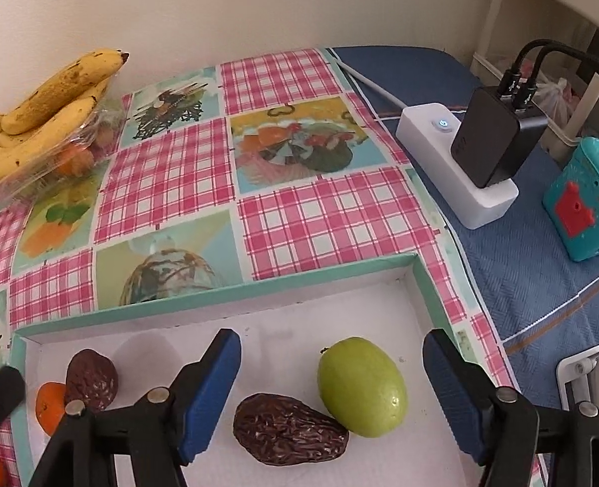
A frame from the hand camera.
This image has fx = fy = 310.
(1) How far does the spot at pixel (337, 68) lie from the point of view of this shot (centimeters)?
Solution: 30.5 cm, roughly.
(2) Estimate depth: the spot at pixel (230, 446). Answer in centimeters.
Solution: Depth: 13.5 cm.
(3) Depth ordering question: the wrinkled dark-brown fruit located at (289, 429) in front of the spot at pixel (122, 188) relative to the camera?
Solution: yes
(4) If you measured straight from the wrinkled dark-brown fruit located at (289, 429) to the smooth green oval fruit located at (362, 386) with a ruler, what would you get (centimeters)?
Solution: Somewhere around 3.8 cm.
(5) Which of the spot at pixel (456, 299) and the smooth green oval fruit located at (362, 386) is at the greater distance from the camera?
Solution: The spot at pixel (456, 299).
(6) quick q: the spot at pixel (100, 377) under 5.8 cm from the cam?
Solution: no
